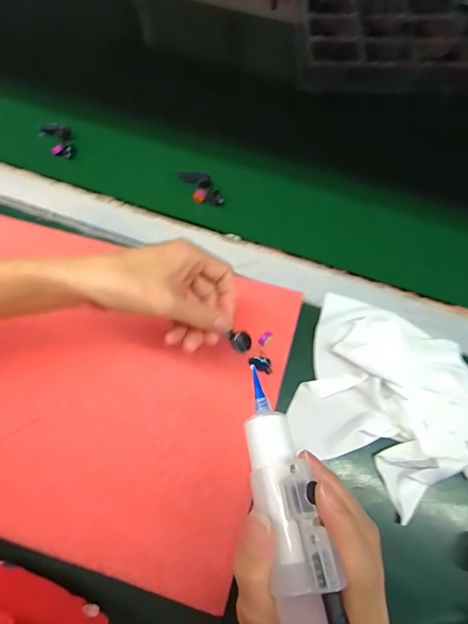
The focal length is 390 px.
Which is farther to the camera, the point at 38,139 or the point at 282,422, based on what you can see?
the point at 38,139

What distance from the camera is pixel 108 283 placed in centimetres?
24.0

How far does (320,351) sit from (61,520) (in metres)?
0.252

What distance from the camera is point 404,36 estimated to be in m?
0.440

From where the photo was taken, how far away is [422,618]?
300mm

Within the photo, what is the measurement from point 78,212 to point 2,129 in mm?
141

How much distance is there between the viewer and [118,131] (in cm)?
42.9

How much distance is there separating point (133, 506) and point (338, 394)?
0.191 m

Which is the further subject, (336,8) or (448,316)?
(336,8)

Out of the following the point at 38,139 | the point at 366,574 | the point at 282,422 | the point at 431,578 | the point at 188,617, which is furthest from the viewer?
the point at 38,139

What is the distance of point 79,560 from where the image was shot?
28.3 centimetres

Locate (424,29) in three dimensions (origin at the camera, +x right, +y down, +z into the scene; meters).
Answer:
(0.208, -0.309, 0.445)

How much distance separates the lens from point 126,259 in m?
0.247

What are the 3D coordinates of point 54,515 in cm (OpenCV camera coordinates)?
(-14.2, 16.1, 29.4)

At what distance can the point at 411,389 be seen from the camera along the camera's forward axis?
1.039 ft

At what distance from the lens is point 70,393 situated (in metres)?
0.330

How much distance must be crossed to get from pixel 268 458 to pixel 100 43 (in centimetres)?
84.5

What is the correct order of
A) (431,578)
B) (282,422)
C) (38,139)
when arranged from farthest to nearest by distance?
(38,139), (431,578), (282,422)

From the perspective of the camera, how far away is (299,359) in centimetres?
34.7

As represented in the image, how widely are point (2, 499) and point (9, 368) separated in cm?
10.8

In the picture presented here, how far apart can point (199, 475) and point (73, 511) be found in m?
0.104

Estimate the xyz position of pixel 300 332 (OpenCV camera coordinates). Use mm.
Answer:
(60, 20, 356)

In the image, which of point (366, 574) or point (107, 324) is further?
point (107, 324)
